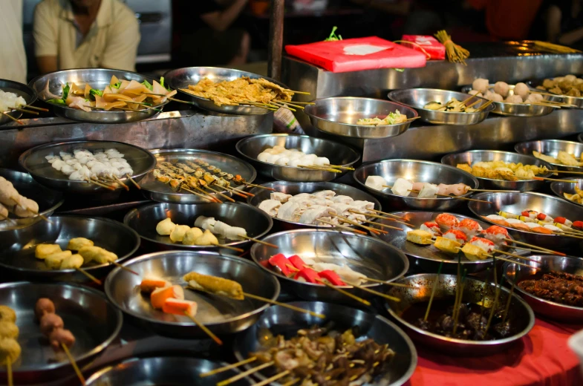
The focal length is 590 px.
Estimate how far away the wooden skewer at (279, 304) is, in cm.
255.1
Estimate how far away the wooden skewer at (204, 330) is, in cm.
235.2
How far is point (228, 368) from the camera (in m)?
2.244
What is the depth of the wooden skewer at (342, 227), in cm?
340.4
